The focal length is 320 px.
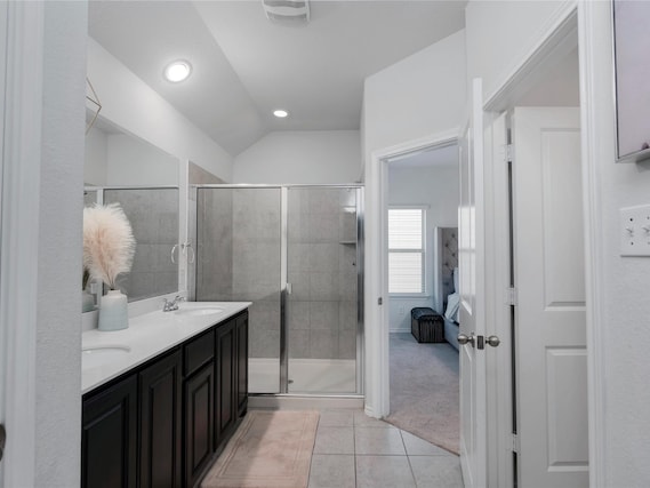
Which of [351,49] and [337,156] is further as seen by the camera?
[337,156]

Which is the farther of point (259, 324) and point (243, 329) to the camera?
point (259, 324)

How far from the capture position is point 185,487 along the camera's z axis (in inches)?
63.2

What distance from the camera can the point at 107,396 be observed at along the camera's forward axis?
44.5 inches

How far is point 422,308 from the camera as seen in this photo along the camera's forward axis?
4.98 m

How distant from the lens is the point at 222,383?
2075mm

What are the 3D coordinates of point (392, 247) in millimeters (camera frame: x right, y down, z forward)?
(1100, 56, 5189)

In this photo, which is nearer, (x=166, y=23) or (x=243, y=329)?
(x=166, y=23)

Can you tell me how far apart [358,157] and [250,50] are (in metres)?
1.82

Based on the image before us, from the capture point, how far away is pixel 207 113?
2.82m

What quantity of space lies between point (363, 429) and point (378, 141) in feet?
7.28

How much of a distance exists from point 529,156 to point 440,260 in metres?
3.53

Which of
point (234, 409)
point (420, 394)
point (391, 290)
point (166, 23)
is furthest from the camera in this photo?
point (391, 290)

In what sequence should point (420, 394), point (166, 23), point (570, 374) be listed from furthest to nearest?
point (420, 394), point (166, 23), point (570, 374)

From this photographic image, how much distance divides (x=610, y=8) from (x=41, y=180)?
4.38ft

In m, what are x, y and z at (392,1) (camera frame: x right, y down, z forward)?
(0.40, -1.42, 1.88)

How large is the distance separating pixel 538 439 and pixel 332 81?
9.21 feet

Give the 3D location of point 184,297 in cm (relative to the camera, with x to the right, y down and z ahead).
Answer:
(-116, 45, 276)

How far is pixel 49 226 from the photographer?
2.17 feet

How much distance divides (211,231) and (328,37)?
1954mm

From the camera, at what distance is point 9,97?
59 centimetres

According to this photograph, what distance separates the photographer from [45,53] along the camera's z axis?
0.65 metres

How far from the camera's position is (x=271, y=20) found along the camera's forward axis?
1.97 meters
